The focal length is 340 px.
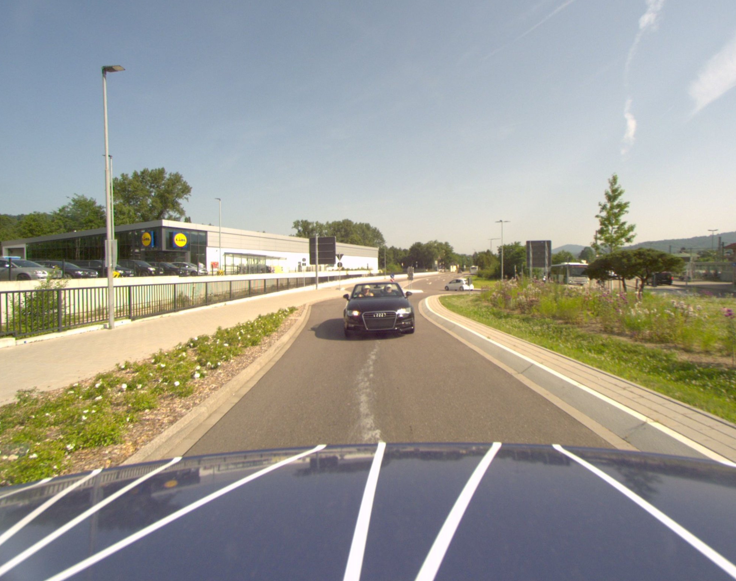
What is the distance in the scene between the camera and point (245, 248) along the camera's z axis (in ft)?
181

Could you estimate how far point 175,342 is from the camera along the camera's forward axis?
9.62m

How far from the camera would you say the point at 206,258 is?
160 ft

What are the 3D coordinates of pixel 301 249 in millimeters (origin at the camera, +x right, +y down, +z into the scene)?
(-13092, -8451, 69042)

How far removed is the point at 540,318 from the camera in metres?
10.3

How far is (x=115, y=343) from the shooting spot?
31.0 ft

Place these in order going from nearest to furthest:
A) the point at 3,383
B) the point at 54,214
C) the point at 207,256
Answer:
1. the point at 3,383
2. the point at 207,256
3. the point at 54,214

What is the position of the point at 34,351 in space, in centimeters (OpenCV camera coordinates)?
(-791, 143, 856)

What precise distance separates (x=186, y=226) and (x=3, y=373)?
1709 inches

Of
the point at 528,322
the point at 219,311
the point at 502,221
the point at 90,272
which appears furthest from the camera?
the point at 502,221

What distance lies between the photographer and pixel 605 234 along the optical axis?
1841cm

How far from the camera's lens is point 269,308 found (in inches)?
715

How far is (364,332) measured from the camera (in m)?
7.96

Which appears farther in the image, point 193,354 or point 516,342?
point 193,354

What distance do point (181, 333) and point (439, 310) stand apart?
899cm

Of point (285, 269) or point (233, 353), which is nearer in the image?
point (233, 353)

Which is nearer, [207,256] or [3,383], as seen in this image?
[3,383]

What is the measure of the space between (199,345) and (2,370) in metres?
3.40

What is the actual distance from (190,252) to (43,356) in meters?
42.2

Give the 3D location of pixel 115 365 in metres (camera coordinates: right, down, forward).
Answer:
(-5.14, 1.53, 7.29)

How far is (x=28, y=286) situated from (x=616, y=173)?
3043 centimetres

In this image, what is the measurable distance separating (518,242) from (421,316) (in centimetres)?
5223

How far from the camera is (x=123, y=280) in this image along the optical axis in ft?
75.4
